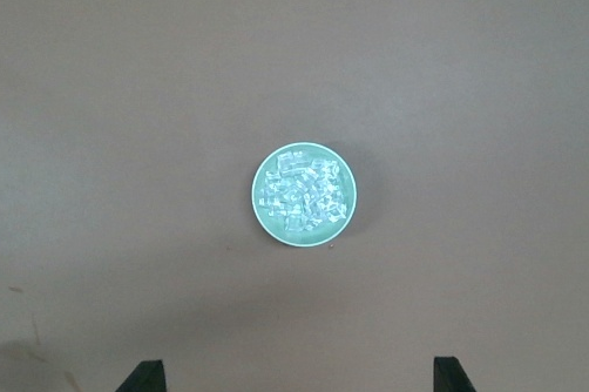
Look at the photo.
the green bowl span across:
5 inches
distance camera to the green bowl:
24 inches
